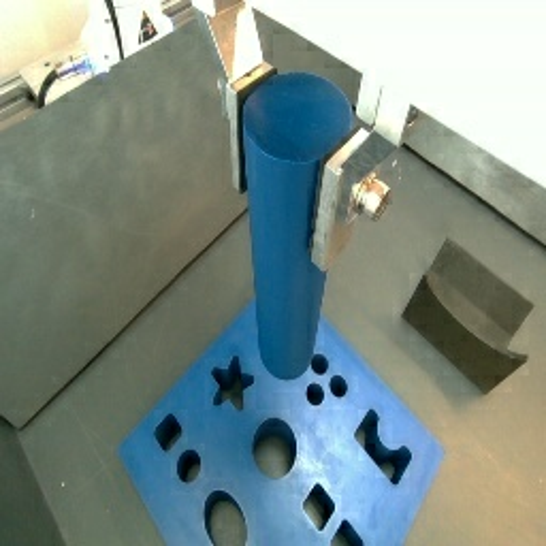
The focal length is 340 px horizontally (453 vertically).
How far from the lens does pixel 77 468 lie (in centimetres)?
35.4

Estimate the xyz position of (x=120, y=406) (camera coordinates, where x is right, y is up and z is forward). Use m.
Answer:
(-0.169, -0.114, 0.384)

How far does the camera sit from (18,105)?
0.632 meters

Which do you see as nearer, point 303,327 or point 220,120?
point 303,327

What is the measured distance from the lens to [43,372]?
375 millimetres

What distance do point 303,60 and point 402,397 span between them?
1.487 ft

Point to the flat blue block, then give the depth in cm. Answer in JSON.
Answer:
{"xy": [288, 438], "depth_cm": 35.1}

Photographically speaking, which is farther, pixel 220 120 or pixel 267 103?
pixel 220 120

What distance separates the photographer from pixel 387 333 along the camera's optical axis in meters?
0.433

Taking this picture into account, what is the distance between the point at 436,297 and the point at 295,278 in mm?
301

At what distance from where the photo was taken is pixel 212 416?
0.333m

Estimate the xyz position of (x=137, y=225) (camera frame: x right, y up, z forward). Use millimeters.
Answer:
(-164, 48, 423)

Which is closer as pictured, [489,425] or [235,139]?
[235,139]

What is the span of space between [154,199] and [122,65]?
12.6 centimetres

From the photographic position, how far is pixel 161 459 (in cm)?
31.4

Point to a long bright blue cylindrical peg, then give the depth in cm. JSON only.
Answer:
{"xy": [284, 235], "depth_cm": 13.4}

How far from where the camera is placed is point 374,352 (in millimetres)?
420

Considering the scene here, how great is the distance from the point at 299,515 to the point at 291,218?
246mm

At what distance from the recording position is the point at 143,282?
432 mm
